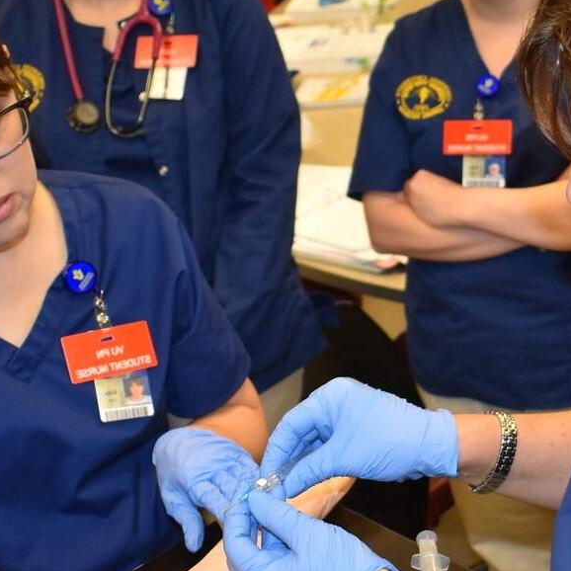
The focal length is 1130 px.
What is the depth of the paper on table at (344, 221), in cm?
240.8
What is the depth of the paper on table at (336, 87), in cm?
305.0
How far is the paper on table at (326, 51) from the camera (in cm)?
321.7
